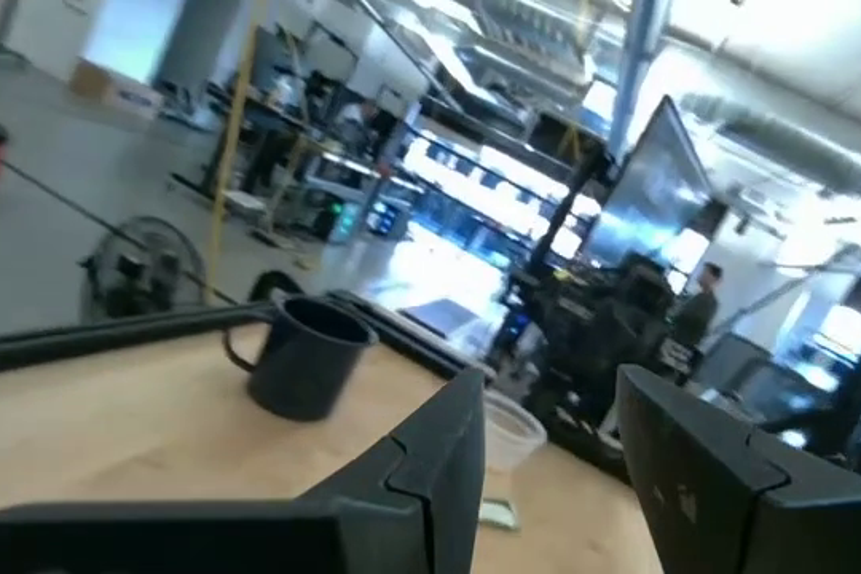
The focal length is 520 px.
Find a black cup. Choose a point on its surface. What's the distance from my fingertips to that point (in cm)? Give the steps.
Where the fingertips would meet: at (548, 382), depth: about 11.0 cm
Black cup: at (321, 337), depth: about 46.0 cm
Forward = object depth - fingertip depth = 46.0 - 11.0 = 35.0 cm
Right of the fingertips: about -17.0 cm
Down from the fingertips: about 2.1 cm
Straight-line distance = sqrt(forward^2 + right^2 + down^2) = sqrt(35.0^2 + (-17.0)^2 + 2.1^2) = 39.0 cm
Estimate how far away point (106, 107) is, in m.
5.351
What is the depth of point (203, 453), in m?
0.378
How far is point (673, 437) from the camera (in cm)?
7.9
